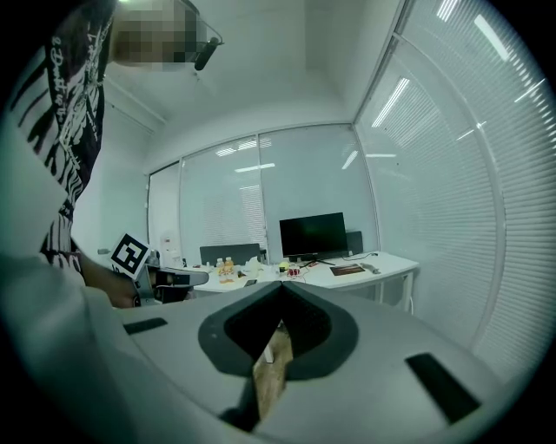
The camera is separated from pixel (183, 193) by 168 centimetres.
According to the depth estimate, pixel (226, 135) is 165 centimetres from the camera.
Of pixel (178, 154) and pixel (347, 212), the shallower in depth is pixel (347, 212).
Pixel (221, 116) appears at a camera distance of 170 centimetres.
